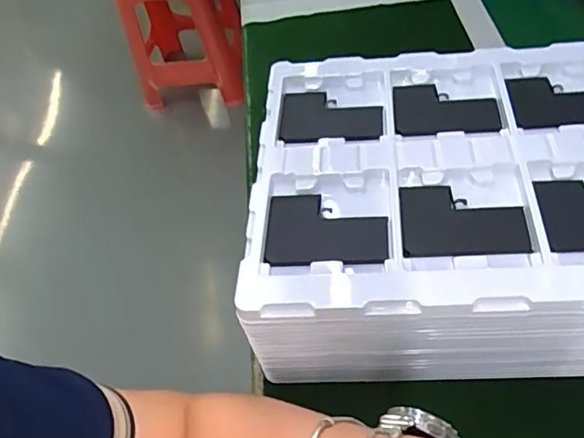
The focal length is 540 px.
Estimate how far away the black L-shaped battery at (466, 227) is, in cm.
39.9
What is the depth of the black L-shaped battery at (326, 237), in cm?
40.0
